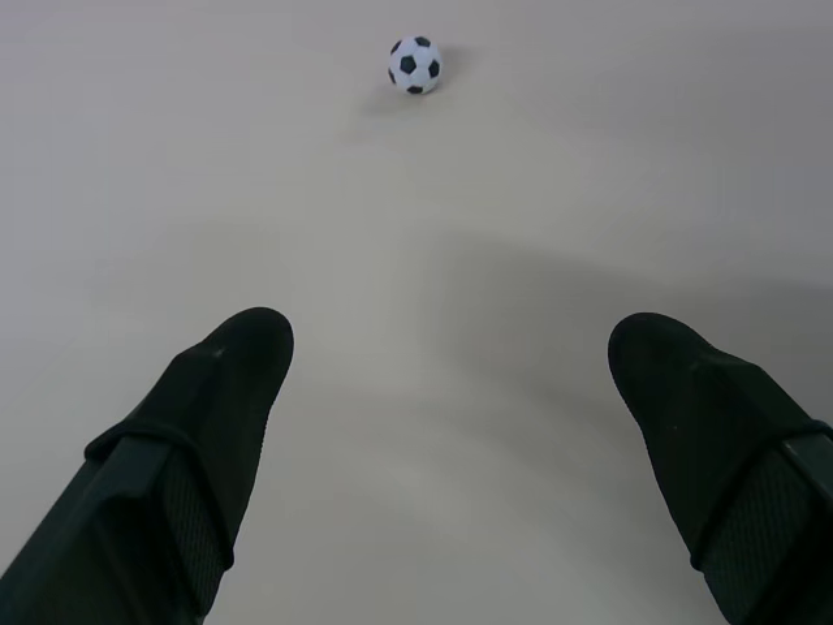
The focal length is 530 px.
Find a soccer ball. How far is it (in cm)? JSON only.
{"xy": [417, 65], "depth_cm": 21.5}
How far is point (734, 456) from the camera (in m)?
0.07
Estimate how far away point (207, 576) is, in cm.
6.9
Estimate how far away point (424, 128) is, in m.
0.20
